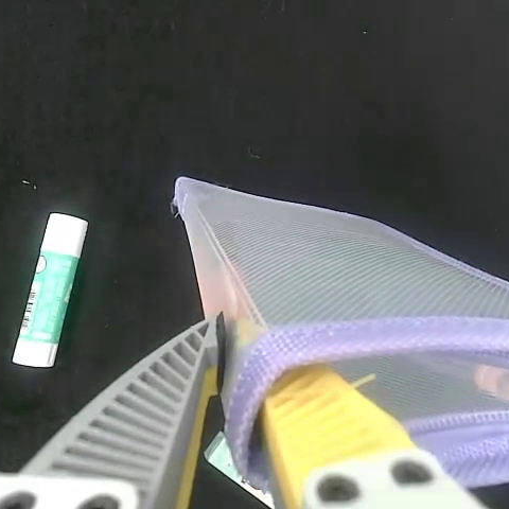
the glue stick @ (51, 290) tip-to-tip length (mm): 83
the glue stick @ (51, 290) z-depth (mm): 264
